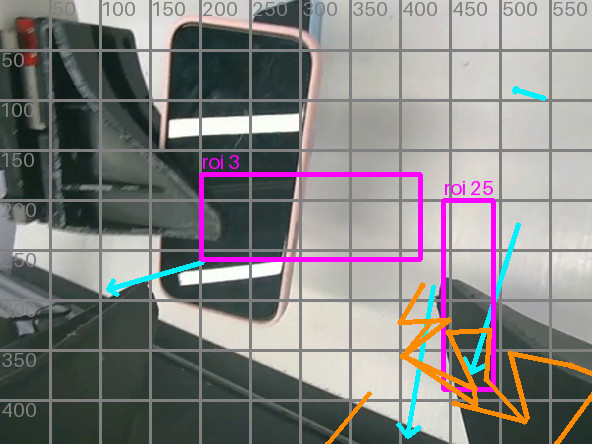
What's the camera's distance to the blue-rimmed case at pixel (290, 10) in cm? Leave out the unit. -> 42.6
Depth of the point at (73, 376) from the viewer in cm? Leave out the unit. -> 9.4
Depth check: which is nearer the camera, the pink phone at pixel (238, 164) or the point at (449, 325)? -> point at (449, 325)
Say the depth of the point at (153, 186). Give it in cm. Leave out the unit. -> 24.2
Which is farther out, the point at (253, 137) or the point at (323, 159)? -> point at (323, 159)
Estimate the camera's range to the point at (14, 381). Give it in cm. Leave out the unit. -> 7.6
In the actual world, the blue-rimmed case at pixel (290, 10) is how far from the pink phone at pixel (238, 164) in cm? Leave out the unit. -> 24.3
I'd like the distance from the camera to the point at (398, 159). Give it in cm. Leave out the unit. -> 36.4
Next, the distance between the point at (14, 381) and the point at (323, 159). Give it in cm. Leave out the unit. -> 34.7
